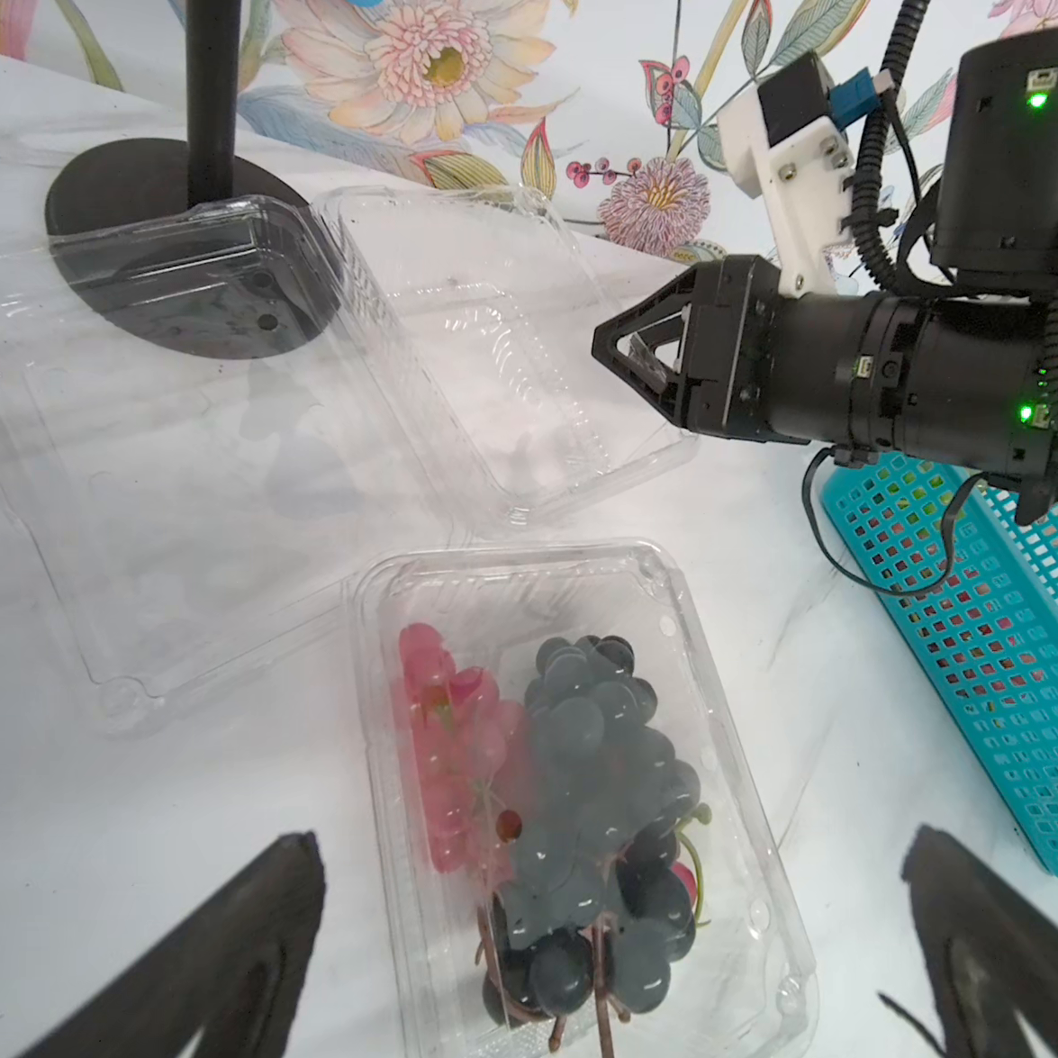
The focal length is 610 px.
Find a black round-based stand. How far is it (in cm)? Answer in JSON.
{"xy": [208, 290], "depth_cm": 25.3}
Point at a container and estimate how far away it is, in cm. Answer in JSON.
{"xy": [748, 1007], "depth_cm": 25.0}
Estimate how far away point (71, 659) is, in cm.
19.2
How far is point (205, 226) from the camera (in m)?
0.254
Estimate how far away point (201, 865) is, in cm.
18.5
